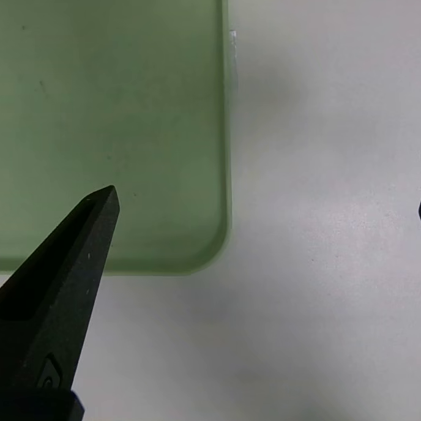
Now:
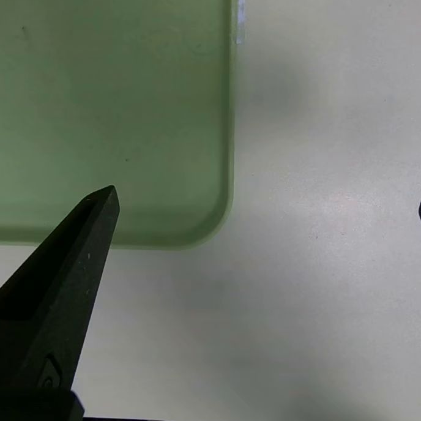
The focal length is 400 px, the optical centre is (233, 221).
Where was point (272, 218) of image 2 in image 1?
[270, 242]
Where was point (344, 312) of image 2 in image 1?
[341, 329]
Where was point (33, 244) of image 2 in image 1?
hidden
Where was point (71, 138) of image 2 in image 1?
[84, 173]
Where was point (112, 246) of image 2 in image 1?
[123, 271]
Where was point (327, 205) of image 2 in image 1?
[321, 229]
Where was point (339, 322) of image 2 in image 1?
[337, 339]
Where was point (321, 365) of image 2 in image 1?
[321, 380]
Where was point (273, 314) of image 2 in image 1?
[274, 331]
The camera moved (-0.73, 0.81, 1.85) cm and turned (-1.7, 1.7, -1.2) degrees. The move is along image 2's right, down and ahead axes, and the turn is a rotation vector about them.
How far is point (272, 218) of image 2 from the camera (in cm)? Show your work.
Match in image 1: (270, 242)
Lens distortion: small
With the camera's turn undone = (270, 242) rotated by (1.7, -1.7, 1.2) degrees = (258, 231)
Disparity in x = 258 - 272 = -14 px
Pixels from centre = 258 - 233 = 25 px
Depth = (focal length * move right - pixels from centre * move ahead) / disparity = (400 * (-0.73) - 25 * 1.85) / (-14) = (-292 - 46.25) / (-14) = -338.25 / (-14) = 24.2 cm
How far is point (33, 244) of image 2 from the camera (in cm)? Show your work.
Match in image 1: hidden, so can't triangulate
Estimated depth ~ 24.1 cm
